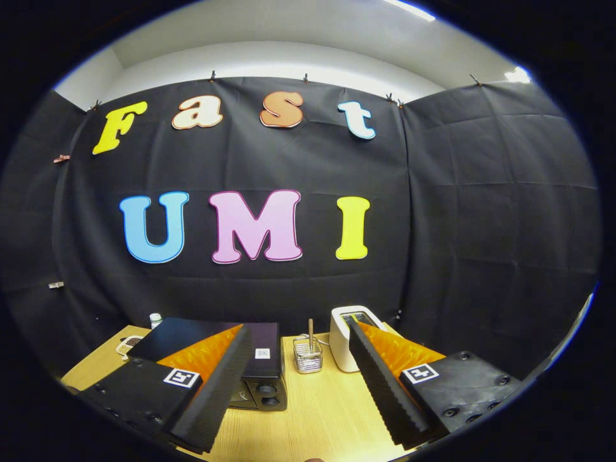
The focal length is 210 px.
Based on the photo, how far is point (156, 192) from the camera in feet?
2.346

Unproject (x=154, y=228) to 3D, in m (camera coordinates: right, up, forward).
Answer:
(-0.640, 0.022, 0.714)

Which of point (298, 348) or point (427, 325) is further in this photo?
point (427, 325)

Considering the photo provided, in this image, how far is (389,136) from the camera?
1.062m

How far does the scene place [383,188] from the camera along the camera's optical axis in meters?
1.017

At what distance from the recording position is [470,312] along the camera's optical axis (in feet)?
2.254

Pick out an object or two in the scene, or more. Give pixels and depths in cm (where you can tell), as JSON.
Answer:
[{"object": "white rounded slot toaster", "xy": [343, 334], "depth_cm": 46.6}, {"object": "small white bottle", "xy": [155, 319]}, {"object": "small clear wire-mesh holder", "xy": [308, 355]}, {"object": "light wooden desk", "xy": [321, 410]}, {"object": "black box-shaped toaster oven", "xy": [264, 369], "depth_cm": 29.0}]

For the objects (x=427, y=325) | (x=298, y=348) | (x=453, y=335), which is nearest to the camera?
(x=298, y=348)

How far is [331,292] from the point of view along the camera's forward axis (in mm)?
912

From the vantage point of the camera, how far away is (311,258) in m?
0.893

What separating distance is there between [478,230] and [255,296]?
1.049m

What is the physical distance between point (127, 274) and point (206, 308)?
16.47 inches

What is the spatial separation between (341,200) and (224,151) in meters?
0.579

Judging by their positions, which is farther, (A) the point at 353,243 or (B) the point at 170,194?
(A) the point at 353,243

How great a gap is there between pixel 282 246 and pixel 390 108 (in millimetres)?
1241

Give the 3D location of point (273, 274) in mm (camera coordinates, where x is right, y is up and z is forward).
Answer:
(-142, -209, 847)

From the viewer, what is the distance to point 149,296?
0.685 metres

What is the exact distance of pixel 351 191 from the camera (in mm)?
964
